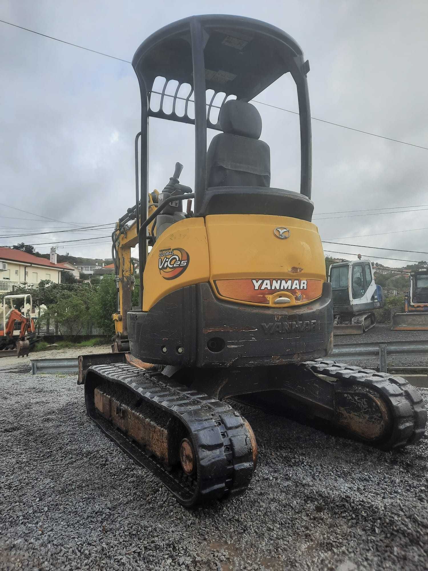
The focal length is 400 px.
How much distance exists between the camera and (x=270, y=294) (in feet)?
8.95

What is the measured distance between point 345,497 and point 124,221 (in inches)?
219

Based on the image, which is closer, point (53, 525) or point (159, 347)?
point (53, 525)

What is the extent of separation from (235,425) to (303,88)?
2.68 metres

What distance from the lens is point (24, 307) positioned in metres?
19.5

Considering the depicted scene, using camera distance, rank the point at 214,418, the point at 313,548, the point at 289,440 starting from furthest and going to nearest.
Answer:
1. the point at 289,440
2. the point at 214,418
3. the point at 313,548

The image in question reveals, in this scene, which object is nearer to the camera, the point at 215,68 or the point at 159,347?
the point at 159,347

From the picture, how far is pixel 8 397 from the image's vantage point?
5.51 meters

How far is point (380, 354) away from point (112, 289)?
13.2 meters

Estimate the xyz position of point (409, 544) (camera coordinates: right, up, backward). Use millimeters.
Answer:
(946, -1252, -1949)

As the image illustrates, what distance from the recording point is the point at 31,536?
2.16 meters

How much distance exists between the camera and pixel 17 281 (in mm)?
41812

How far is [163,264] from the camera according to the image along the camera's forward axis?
9.43ft

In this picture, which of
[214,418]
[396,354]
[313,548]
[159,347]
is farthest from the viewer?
[396,354]

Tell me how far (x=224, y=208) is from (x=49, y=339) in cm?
1830

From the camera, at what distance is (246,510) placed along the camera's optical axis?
93.0 inches

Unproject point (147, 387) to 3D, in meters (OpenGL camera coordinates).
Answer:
(-0.48, -0.74, -2.91)

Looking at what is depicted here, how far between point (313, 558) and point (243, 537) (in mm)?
373

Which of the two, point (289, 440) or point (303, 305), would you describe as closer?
point (303, 305)

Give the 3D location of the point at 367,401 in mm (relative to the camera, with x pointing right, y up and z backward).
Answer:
(1200, -902, -3143)

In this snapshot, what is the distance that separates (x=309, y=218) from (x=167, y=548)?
7.81ft

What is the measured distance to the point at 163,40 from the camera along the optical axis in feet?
9.57

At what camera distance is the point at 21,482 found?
284 centimetres
